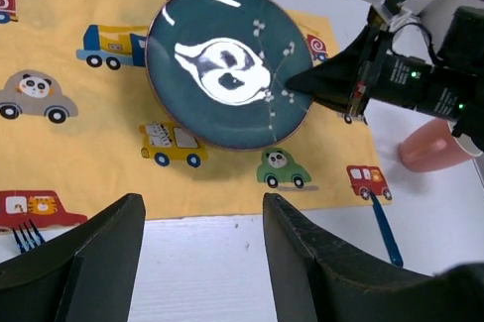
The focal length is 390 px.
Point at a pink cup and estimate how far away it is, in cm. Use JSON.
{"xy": [431, 148], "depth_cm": 60.2}
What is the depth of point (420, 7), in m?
0.932
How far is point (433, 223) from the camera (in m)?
0.629
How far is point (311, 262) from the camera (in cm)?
8.1
